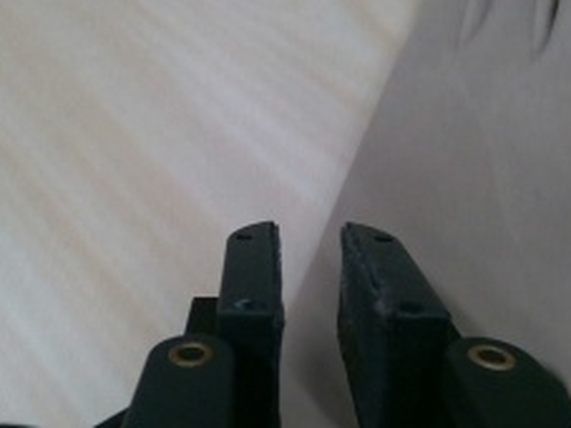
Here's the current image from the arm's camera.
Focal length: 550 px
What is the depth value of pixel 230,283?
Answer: Around 82 millimetres
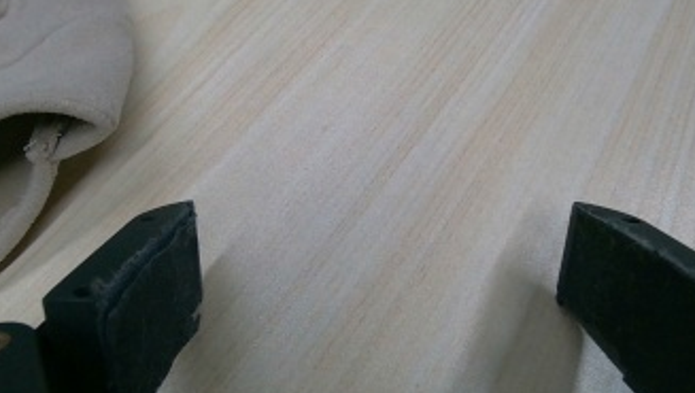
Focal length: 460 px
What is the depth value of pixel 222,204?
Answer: Around 117 millimetres
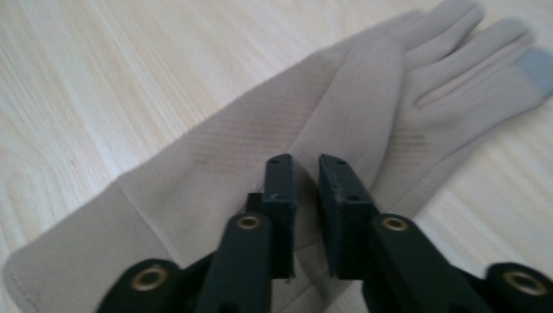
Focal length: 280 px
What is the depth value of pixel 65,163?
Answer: Around 130 millimetres
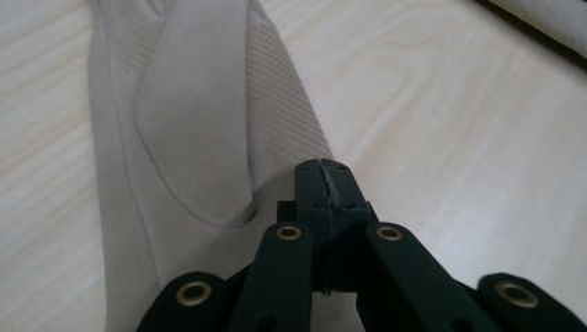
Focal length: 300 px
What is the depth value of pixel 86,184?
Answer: Around 113 millimetres
